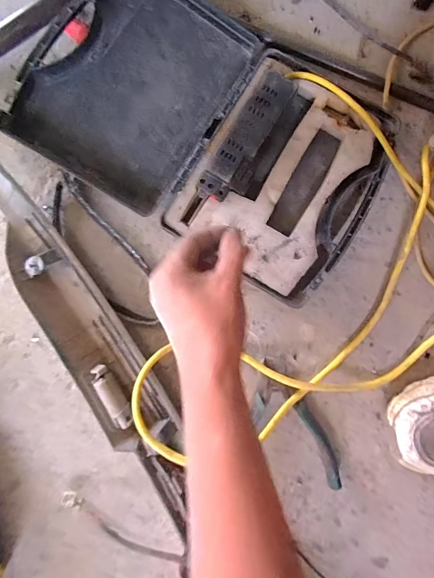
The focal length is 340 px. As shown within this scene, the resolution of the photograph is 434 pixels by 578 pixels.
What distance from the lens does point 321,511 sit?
1.669 feet

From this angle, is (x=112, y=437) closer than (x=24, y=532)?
Yes

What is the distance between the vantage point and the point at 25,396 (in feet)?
1.658

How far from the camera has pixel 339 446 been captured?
1.644ft

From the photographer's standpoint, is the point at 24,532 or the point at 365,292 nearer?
the point at 365,292

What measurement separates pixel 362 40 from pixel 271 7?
15.1cm

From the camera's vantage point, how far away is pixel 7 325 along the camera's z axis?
49.8cm

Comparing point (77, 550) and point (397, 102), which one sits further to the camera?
point (77, 550)

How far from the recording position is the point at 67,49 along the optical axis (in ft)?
1.486

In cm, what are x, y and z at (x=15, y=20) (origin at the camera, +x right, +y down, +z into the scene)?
(-27.6, -37.0, 39.8)

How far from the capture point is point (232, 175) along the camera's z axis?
1.332 feet

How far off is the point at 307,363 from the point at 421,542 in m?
0.254

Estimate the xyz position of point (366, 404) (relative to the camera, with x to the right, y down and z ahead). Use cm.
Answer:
(20.2, 13.4, 49.6)

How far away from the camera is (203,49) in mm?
413

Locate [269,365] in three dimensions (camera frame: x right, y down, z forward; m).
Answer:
(0.073, 0.083, 0.483)

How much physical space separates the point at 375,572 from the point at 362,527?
0.172 ft

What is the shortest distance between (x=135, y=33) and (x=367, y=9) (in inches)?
14.39

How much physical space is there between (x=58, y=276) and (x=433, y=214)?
506 millimetres

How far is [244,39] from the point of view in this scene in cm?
40.2

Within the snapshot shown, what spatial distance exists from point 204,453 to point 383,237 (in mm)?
369

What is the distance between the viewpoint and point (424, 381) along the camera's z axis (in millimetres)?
481
